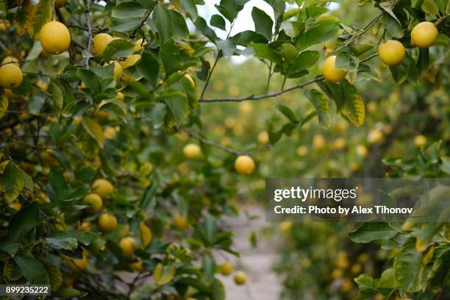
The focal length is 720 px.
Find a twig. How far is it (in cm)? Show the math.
Location: (263, 95)
Edge pixels: (198, 101), (322, 79)
Size in pixels = √((322 − 198)² + (101 − 79)²) = 126 px
Real size ≈ 28.2 cm
Depth = focal length × real size / size in pixels = 720 × 28.2 / 126 = 161.1 cm
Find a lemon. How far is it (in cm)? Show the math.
Location: (54, 37)
Edge pixels: (49, 22), (59, 52)
Size in pixels = √((59 − 49)² + (52 − 22)²) = 32 px
Real size ≈ 6.2 cm
Depth = focal length × real size / size in pixels = 720 × 6.2 / 32 = 139.5 cm
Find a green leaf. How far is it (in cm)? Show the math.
Location: (406, 268)
Edge pixels: (401, 294), (412, 243)
Size in pixels = √((412 − 401)² + (294 − 243)²) = 52 px
Real size ≈ 10.3 cm
Depth = focal length × real size / size in pixels = 720 × 10.3 / 52 = 142.6 cm
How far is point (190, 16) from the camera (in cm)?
146.6
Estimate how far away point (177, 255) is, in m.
1.891
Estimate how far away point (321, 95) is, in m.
1.649
